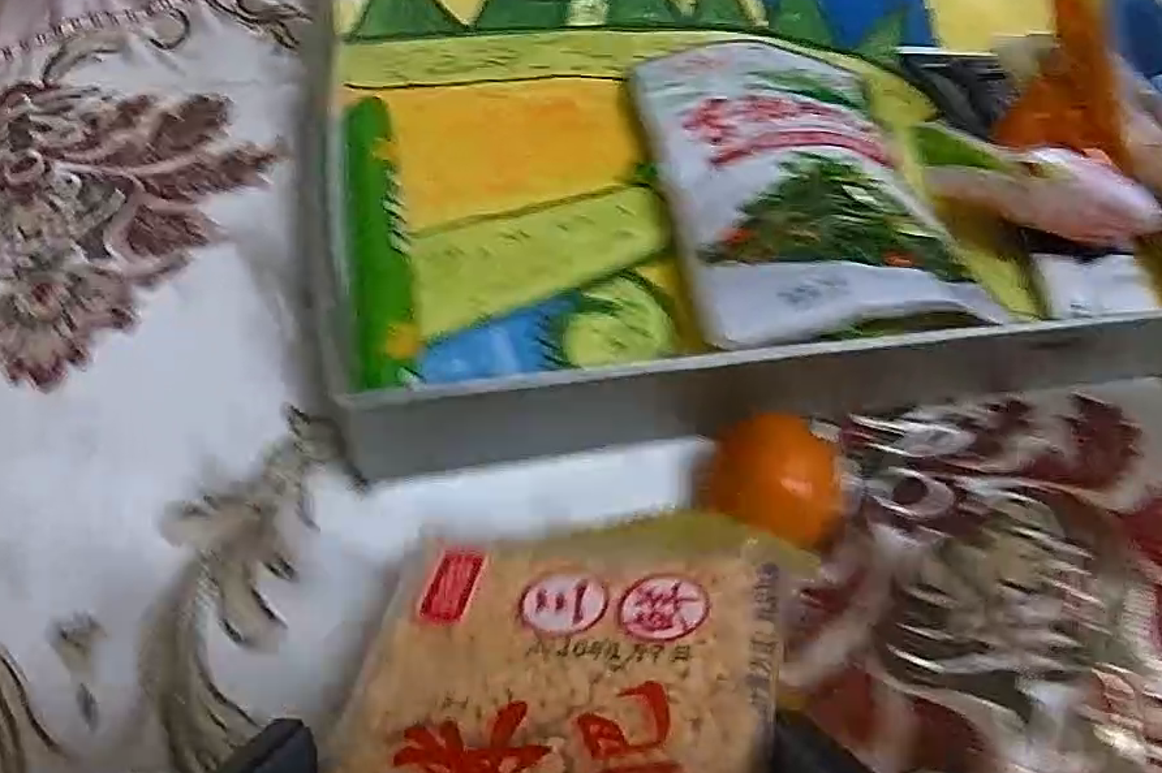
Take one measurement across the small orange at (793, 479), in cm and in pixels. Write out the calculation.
Actual size ~ 3.3 cm
Opposite edges: (715, 449), (846, 500)
Size in the image = sqrt((846 - 715)**2 + (500 - 449)**2) = 141 px
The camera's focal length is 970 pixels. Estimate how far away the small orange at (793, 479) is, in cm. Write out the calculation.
Distance = focal length * actual size / size in the image = 970 * 3.3 / 141 = 22.7 cm
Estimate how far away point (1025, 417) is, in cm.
23.6
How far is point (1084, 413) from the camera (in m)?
0.234
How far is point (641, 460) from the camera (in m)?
0.238
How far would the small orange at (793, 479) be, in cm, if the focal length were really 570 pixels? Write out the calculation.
Distance = focal length * actual size / size in the image = 570 * 3.3 / 141 = 13.3 cm
